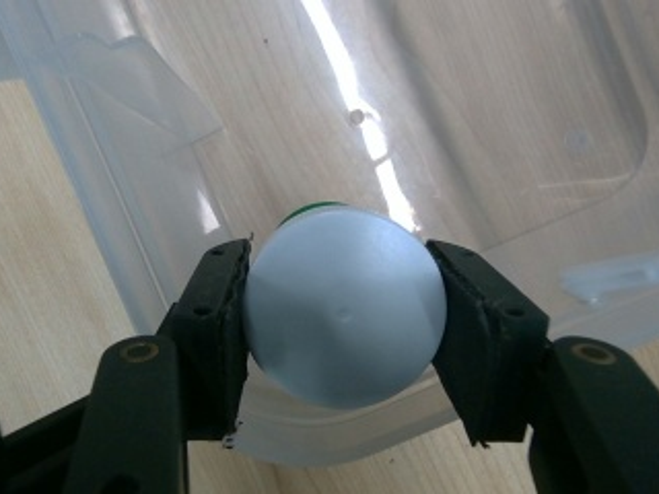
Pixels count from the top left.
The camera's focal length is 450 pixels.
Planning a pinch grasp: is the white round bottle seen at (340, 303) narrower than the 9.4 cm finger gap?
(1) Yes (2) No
(1) Yes
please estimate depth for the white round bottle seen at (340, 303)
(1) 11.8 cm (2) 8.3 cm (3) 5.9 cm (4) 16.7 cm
(2) 8.3 cm
